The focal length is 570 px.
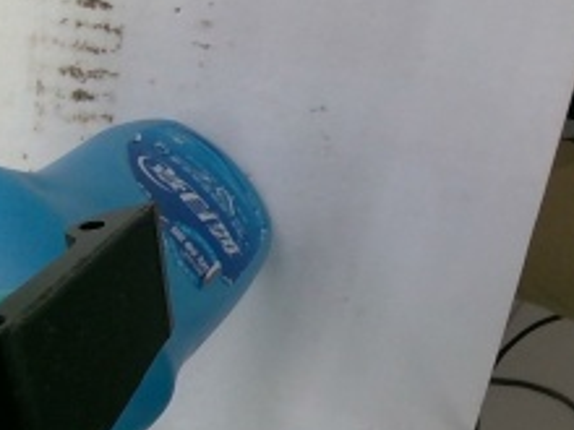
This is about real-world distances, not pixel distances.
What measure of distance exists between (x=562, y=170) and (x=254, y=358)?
29.9cm

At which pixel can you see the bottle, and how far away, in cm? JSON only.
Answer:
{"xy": [199, 207], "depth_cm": 23.5}

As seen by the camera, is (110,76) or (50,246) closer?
(50,246)

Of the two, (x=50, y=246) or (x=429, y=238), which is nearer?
(x=50, y=246)

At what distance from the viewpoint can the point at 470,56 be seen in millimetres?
267

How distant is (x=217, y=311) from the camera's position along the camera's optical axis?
0.23m

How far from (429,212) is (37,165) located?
0.20 meters

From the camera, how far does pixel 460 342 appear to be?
0.30 meters

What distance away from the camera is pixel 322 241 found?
29.9 centimetres

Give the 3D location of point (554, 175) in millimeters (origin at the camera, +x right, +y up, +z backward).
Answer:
(223, 33, -443)

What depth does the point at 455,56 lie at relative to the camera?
26.8 cm

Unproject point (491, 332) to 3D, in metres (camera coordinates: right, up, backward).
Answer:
(0.113, -0.065, -0.299)

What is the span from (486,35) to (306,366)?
19.9cm

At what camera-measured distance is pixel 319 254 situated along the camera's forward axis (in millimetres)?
301

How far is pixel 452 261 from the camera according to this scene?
29.2cm

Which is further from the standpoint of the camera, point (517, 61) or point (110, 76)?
point (110, 76)

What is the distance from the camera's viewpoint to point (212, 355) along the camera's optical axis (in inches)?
12.69

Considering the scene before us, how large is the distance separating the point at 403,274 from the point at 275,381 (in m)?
0.10
